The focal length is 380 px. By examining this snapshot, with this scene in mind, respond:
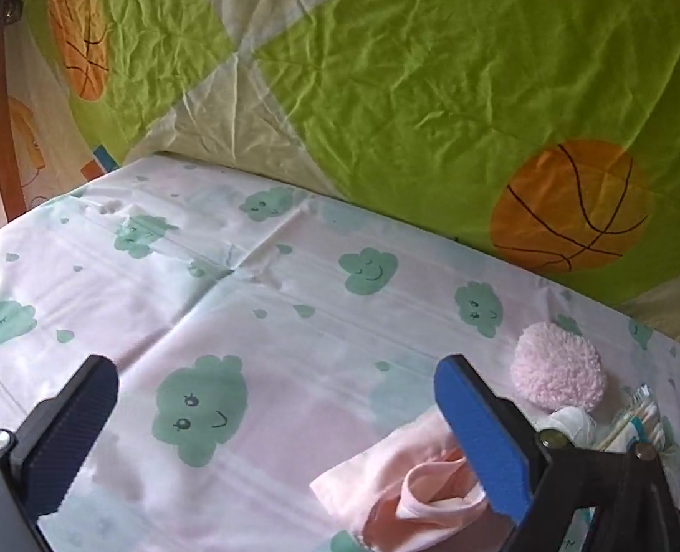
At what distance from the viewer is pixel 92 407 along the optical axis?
0.270ft

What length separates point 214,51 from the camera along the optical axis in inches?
11.36

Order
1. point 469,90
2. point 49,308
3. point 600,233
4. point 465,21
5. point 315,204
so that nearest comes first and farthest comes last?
1. point 49,308
2. point 465,21
3. point 469,90
4. point 600,233
5. point 315,204

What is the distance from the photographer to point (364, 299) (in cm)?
27.5

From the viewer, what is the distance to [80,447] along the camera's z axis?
0.074m

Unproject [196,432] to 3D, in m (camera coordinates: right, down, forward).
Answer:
(-0.067, 0.077, 0.164)

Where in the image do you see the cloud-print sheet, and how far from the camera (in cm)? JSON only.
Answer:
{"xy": [193, 298], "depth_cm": 23.5}

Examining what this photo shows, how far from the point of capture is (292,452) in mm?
171

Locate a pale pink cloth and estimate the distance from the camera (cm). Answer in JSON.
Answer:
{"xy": [405, 503], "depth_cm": 12.6}

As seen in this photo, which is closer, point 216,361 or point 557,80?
point 216,361

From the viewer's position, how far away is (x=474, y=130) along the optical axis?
0.270m

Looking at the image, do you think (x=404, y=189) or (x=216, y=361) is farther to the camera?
(x=404, y=189)

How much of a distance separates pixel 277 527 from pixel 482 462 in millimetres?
103

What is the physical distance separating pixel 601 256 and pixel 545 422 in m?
0.205

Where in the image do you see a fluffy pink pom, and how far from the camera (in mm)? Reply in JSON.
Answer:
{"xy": [559, 366], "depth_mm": 208}

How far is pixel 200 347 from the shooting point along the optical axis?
205 millimetres

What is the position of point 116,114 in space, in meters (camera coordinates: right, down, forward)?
(-0.260, -0.192, 0.365)

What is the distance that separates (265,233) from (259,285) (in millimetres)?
69

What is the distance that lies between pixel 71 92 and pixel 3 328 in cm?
37.9

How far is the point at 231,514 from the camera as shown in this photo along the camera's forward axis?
0.138 meters
